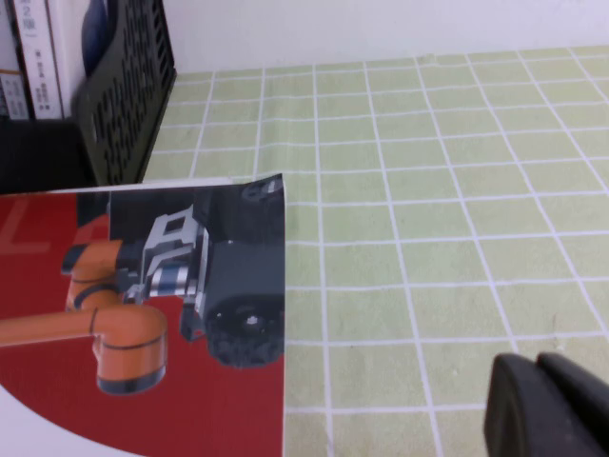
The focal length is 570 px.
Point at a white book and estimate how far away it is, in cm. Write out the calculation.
Position in the image: (41, 56)
Opposite edges: (24, 61), (54, 56)
Size in pixels = sqrt((54 - 24)^2 + (61 - 56)^2) = 30 px
Real size ≈ 1.5 cm
Depth = focal length * real size / size in pixels = 570 * 1.5 / 30 = 28.5 cm
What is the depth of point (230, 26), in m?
0.52
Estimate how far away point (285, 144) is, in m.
0.45
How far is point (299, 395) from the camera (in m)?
0.28
